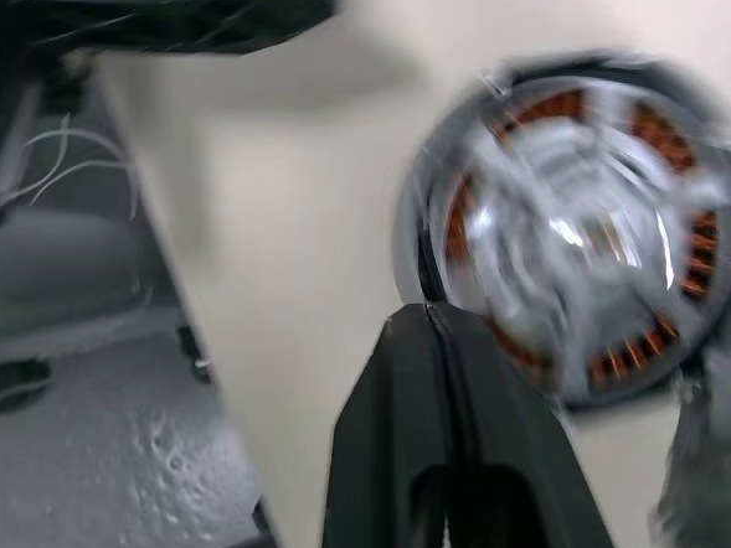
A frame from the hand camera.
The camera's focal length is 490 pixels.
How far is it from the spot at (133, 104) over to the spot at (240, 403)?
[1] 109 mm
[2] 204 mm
[1] 109 mm
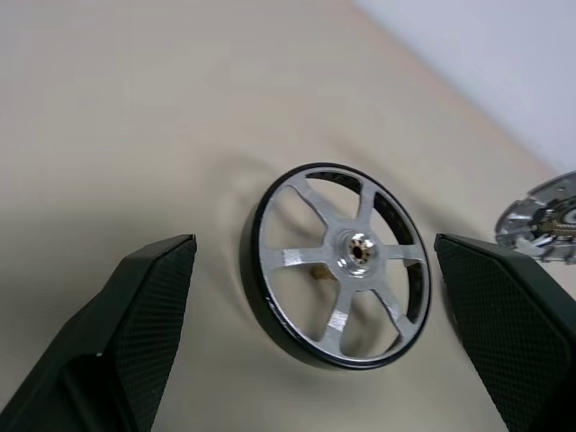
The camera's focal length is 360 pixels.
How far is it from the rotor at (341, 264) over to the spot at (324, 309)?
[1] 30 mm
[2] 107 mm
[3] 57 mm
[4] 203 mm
[1] 30 mm
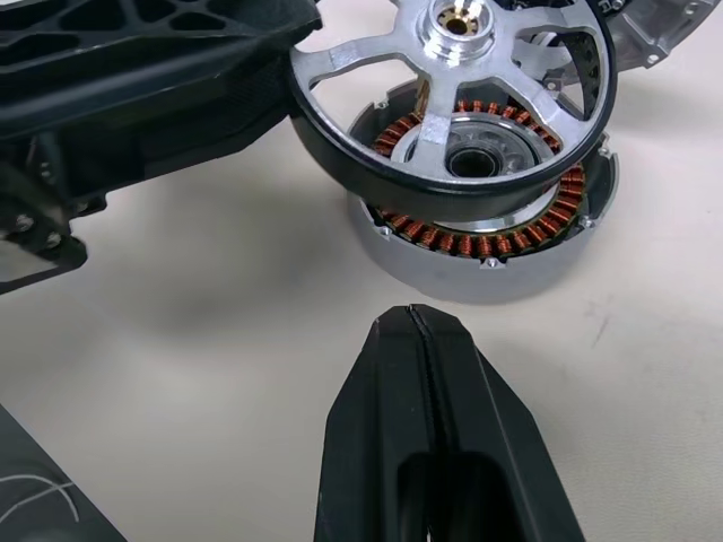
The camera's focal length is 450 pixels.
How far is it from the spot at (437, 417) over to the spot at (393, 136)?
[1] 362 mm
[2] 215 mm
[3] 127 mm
[3] 127 mm
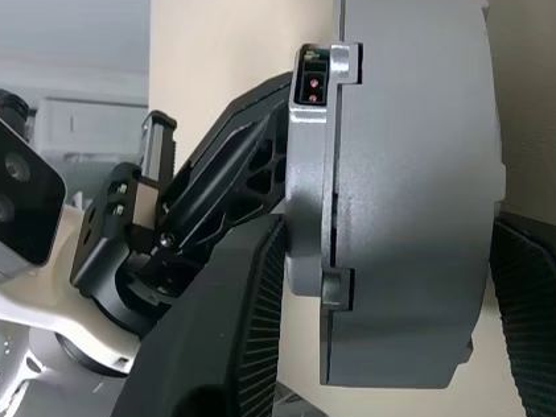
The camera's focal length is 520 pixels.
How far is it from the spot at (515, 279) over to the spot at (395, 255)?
20 mm
